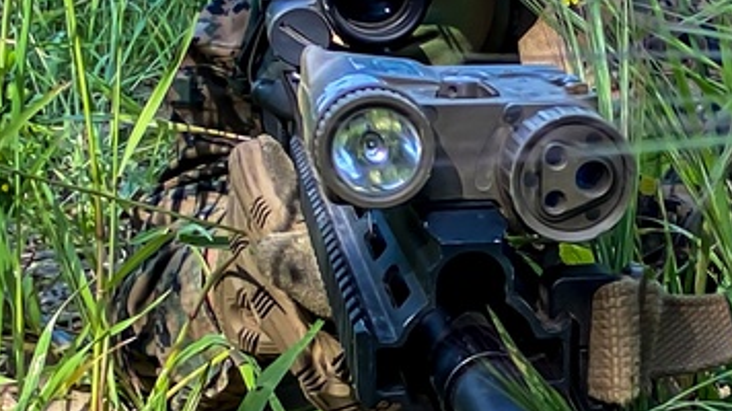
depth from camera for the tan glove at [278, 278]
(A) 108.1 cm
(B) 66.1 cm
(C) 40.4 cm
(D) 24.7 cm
B
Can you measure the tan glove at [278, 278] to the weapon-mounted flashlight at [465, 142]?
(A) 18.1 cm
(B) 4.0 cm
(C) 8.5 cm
A
